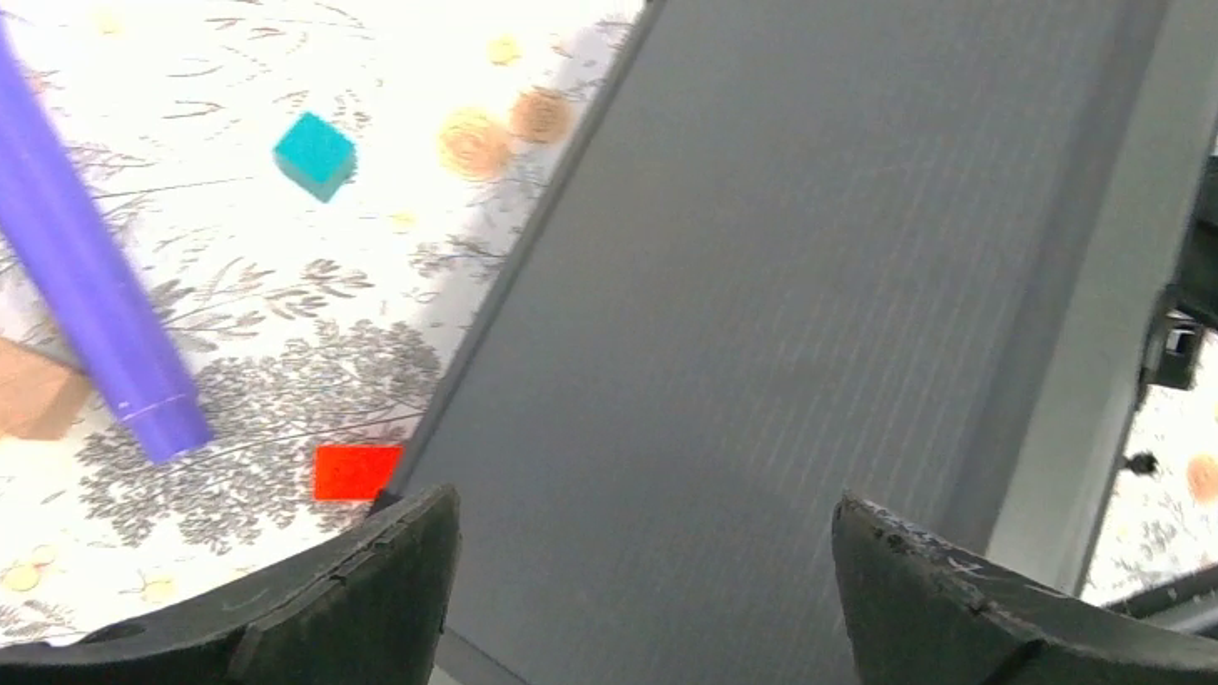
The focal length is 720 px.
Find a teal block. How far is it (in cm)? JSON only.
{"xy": [314, 151], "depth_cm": 31.0}
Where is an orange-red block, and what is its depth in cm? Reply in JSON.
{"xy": [353, 468], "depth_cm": 31.5}
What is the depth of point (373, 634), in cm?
10.3
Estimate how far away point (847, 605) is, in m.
0.134
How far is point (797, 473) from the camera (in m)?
0.205
